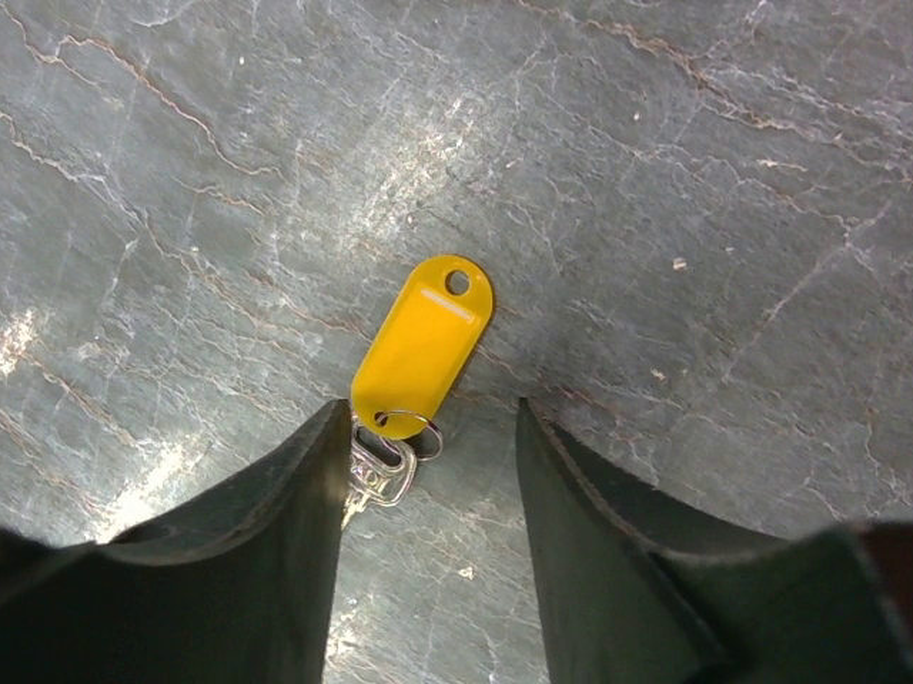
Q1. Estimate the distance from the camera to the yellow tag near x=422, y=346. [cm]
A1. Around 15.0 centimetres

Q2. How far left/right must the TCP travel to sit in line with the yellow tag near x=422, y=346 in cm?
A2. 0.2 centimetres to the left

